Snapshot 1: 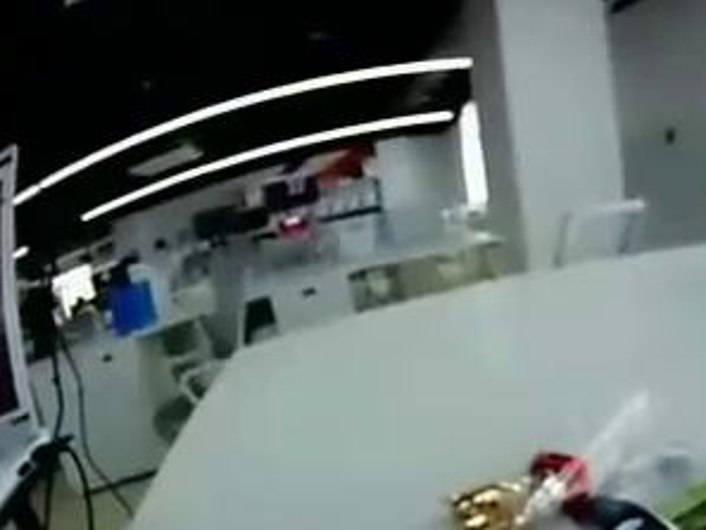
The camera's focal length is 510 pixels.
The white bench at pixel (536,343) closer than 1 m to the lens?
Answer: Yep
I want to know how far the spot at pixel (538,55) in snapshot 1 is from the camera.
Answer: 2.57 m
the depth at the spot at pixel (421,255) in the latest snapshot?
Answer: 2.61 m
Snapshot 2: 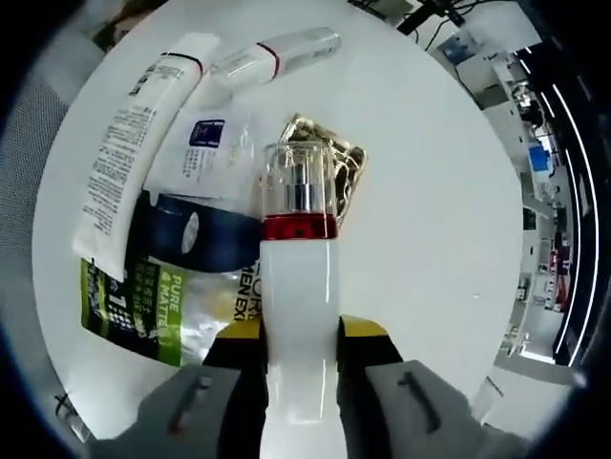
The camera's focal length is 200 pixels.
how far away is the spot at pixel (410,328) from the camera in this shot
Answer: 0.17 m
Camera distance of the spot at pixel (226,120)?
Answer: 0.12 m
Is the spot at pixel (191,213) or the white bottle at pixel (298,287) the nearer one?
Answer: The white bottle at pixel (298,287)
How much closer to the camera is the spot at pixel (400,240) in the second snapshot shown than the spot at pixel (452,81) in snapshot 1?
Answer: 4.90 m
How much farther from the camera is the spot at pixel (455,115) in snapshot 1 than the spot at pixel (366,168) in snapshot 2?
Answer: 5.10 m
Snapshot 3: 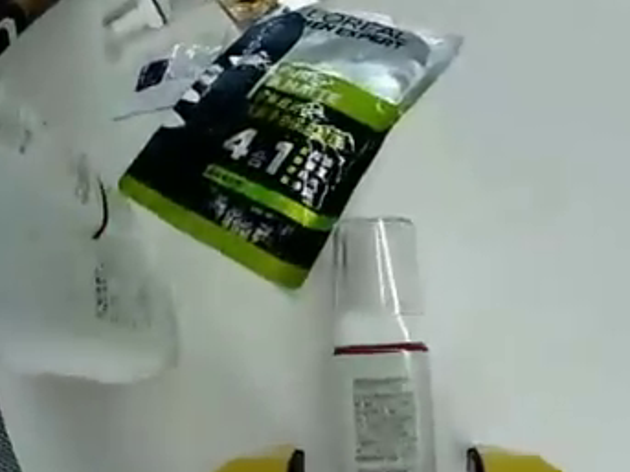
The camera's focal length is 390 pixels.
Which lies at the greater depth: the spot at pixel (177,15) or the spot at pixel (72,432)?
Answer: The spot at pixel (177,15)
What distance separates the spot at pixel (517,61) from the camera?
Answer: 0.17 m
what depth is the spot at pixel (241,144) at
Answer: 0.17 m
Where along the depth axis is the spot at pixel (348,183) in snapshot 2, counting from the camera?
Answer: 0.14 m
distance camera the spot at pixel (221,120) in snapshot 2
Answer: 0.11 m
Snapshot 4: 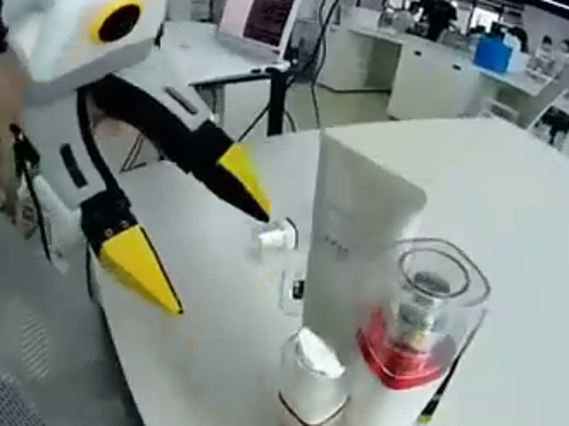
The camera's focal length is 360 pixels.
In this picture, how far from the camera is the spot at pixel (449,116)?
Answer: 2.50 m
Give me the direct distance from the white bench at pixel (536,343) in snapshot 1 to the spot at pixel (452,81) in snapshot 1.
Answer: 4.91 m
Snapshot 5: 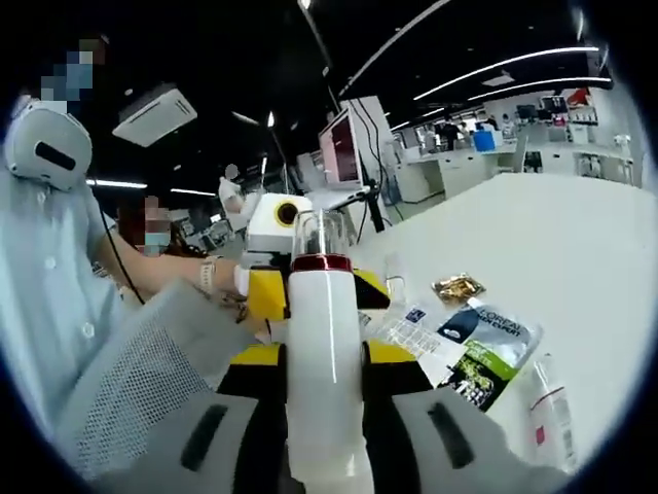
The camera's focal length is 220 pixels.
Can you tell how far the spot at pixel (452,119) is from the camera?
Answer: 3.78 m
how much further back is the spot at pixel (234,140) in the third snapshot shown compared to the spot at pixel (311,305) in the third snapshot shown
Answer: 0.03 m
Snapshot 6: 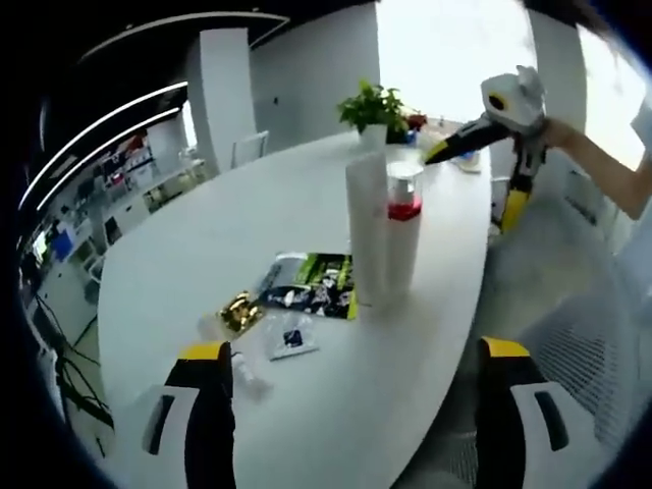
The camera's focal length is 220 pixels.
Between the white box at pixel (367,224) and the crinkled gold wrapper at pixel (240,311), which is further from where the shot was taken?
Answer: The crinkled gold wrapper
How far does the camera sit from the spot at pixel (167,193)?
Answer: 2.97 m
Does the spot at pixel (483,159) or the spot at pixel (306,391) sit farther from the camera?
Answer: The spot at pixel (483,159)
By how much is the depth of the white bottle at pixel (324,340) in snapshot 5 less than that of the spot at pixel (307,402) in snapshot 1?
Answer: 0.56 m
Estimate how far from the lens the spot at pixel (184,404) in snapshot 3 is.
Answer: 0.13 m
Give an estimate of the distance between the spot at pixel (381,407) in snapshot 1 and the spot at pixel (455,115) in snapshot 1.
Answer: 5.11 m
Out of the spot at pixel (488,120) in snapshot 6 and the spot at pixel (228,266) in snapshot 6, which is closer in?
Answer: The spot at pixel (488,120) in snapshot 6
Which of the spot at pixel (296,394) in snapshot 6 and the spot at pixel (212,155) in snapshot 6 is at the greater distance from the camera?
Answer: The spot at pixel (212,155) in snapshot 6
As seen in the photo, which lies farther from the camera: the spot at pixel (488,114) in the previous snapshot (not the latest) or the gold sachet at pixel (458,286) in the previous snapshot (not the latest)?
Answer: The spot at pixel (488,114) in the previous snapshot (not the latest)
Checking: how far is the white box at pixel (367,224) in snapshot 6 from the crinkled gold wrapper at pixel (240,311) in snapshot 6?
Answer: 0.22 m
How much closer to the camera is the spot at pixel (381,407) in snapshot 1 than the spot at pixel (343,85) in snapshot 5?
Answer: 2.74 m
